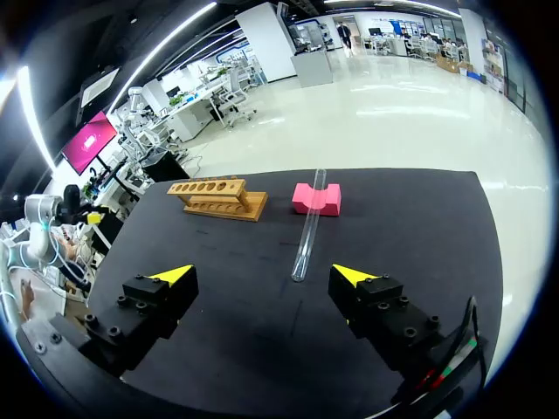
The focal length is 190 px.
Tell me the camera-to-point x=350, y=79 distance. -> About 9.3 feet
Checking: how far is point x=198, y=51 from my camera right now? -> About 14.1 feet
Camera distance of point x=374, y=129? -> About 5.5 feet
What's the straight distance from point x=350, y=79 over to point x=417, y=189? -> About 12.6 feet
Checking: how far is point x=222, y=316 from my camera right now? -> About 0.9 feet
